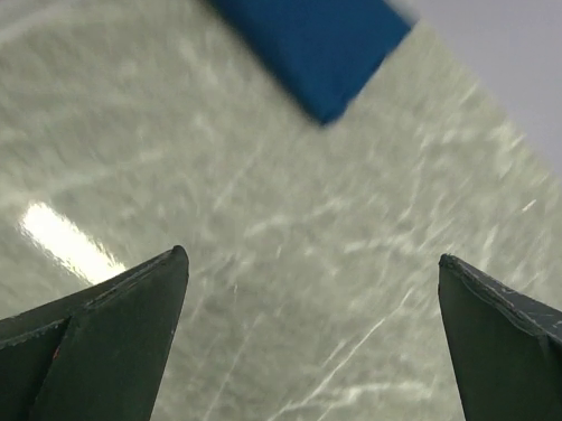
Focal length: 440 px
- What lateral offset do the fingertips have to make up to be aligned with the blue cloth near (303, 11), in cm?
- 2.3 centimetres left.
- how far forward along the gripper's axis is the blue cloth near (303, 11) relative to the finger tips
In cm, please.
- About 33.7 centimetres.
